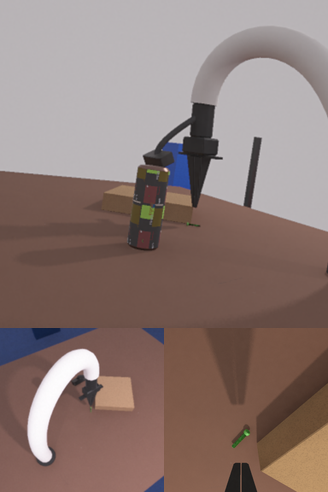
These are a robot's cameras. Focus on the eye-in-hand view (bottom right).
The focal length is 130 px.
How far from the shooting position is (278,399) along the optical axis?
0.475 feet

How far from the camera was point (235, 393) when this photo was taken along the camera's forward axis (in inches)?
5.51

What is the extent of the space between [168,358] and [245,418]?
9.9cm

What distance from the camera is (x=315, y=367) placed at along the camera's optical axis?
13.0 cm

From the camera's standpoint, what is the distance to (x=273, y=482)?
216mm

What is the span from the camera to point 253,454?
0.604 feet

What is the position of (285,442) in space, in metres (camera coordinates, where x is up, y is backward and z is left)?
(-0.033, -0.135, -0.039)

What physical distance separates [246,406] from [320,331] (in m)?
0.095

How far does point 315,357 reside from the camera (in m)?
0.125

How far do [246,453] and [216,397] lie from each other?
92 mm

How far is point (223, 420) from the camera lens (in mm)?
156

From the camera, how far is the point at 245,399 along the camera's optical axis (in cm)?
14.4

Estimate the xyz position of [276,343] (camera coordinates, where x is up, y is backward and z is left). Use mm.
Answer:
(59, -118, -27)

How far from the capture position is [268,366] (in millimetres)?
127

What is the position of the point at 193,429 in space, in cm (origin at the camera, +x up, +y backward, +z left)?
(-2.4, -16.1, 6.5)
